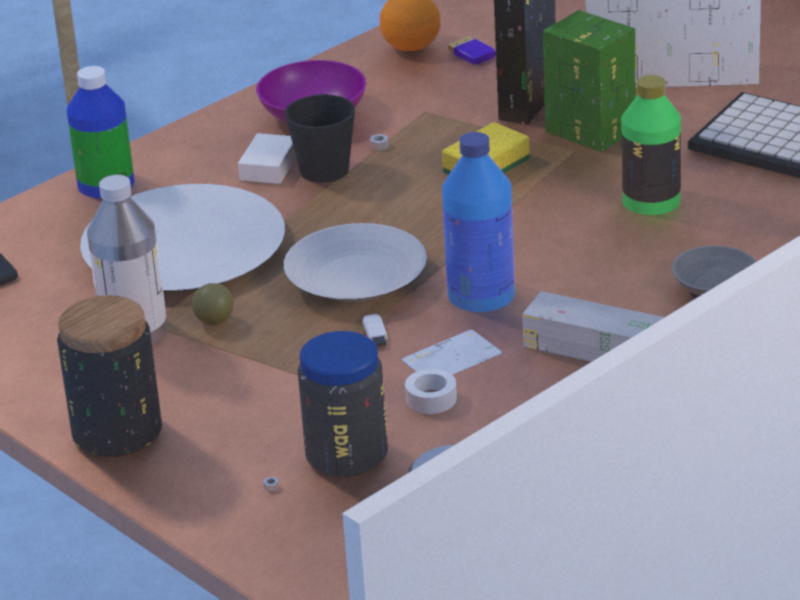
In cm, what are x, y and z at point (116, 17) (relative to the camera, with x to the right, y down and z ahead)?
(-52.5, -52.3, 470.4)

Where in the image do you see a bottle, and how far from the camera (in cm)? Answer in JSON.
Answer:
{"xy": [478, 229], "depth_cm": 253.8}

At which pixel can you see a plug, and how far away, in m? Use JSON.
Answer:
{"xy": [472, 50], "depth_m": 3.059}

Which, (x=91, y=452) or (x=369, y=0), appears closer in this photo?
(x=91, y=452)

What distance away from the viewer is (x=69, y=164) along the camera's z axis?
4243 millimetres

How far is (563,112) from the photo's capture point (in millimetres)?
2866

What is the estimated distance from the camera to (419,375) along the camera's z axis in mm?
2466

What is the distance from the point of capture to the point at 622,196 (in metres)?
2.75

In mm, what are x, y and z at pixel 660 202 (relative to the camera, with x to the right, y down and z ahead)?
(279, -105, 2726)

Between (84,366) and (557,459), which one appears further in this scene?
(84,366)

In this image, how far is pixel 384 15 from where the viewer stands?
10.045 ft

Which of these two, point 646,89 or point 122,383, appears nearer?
point 122,383

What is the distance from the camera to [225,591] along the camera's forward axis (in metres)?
2.25

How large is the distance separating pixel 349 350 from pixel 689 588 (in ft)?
1.30

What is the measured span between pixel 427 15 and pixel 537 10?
0.21 m

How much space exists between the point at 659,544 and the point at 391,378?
1.087ft

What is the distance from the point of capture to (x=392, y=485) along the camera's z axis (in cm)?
205.6

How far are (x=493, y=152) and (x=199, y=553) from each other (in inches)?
28.09

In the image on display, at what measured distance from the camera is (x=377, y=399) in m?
2.33
